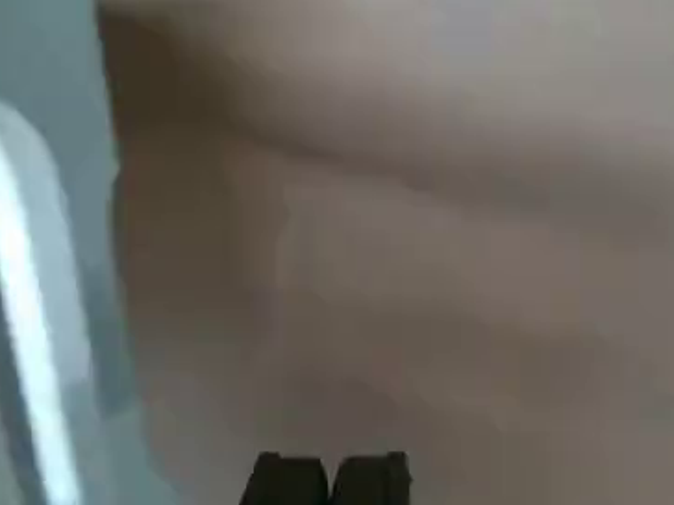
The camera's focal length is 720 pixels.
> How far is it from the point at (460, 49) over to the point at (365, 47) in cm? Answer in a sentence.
That's roughly 4.6 centimeters.
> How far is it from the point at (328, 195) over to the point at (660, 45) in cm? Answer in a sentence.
That's roughly 17.5 centimeters.
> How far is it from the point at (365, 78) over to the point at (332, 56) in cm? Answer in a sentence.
That's roughly 2.0 centimeters.
